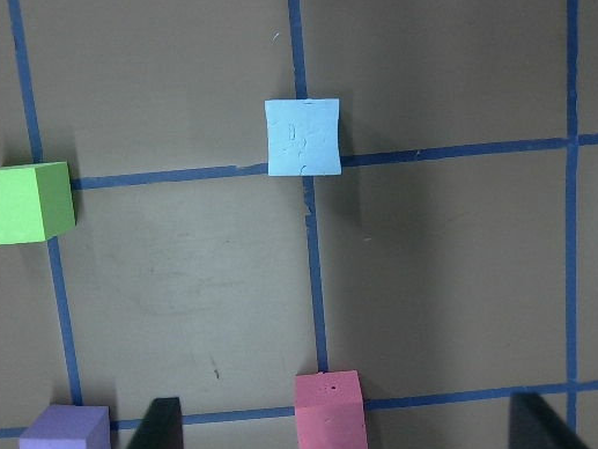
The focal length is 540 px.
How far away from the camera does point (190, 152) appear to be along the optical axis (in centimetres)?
49.3

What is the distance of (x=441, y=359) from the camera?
1.770 ft

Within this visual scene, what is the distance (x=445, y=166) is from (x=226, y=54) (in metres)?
0.221

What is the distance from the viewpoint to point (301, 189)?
1.639 ft

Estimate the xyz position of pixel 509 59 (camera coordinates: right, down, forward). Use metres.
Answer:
(0.185, -0.145, 0.469)

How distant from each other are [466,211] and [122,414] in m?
0.396

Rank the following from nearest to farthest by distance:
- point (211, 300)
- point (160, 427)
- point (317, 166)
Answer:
point (160, 427) → point (317, 166) → point (211, 300)

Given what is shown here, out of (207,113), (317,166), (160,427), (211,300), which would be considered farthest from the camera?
(211,300)

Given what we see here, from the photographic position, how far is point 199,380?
54.6cm

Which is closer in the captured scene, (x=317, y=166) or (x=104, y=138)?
(x=317, y=166)

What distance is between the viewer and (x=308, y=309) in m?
0.528

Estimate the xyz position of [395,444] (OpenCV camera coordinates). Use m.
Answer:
(0.099, 0.228, 0.564)

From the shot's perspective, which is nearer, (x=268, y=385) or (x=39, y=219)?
(x=39, y=219)

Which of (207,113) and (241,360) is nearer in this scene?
(207,113)

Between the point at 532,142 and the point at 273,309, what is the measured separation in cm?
28.7

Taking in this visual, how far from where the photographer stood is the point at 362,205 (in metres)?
0.503

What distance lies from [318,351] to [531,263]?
22.2 centimetres

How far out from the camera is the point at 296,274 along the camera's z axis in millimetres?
520

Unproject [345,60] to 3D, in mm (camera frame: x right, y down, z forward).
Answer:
(41, -144, 472)

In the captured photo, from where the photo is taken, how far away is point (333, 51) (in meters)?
0.470

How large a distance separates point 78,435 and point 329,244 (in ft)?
0.941

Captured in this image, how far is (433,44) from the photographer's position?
46.7cm

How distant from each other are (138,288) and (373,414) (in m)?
0.266
